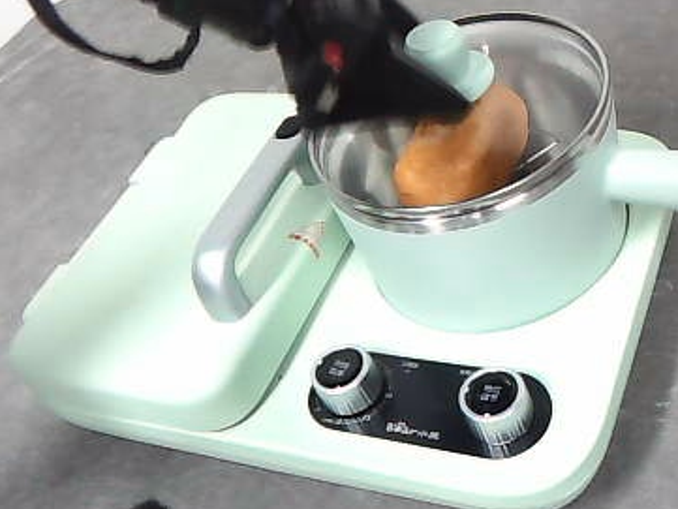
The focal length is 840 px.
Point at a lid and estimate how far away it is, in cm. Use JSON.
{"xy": [547, 61], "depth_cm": 45.4}
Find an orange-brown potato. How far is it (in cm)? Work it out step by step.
Position in the image: (451, 160)
Endpoints: (397, 186), (527, 119)
Apparent size = √((527 - 397)² + (186 - 119)²) = 146 px
Physical size ≈ 8.1 cm
Distance from the camera = focal length × physical size / apparent size = 840 × 8.1 / 146 = 46.6 cm
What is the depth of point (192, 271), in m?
0.447
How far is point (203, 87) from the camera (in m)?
0.801
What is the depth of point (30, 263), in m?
0.693
